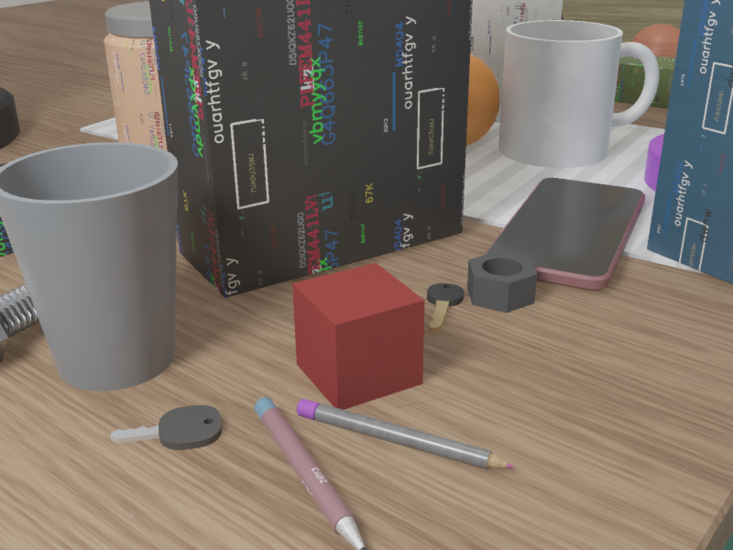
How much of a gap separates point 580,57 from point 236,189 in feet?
0.929

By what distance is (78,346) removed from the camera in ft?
1.156

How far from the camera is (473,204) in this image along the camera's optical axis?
0.547 meters

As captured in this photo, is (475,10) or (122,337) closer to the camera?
(122,337)

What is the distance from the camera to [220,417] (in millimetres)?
342

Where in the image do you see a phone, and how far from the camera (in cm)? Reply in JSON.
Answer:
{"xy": [573, 231], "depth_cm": 48.7}

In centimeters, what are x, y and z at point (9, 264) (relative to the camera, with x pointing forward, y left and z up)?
(48.0, 20.3, 0.6)

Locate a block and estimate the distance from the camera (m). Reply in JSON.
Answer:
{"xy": [358, 335], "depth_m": 0.340}

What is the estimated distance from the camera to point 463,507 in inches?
11.75

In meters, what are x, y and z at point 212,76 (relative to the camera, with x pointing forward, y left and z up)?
(0.386, 0.071, 0.091)

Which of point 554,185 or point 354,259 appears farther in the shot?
point 554,185

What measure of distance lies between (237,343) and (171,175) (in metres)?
0.094

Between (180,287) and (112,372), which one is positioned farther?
(180,287)

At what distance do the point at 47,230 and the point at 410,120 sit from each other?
20.8cm

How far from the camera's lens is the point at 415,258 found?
48.1 centimetres

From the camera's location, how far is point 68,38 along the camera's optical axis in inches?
42.33

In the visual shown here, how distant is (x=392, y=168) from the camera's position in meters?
0.460

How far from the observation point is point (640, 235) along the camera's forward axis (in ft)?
1.645

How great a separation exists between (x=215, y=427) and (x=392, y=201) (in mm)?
183

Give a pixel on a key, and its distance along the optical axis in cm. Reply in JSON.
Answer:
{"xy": [443, 302], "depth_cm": 42.8}
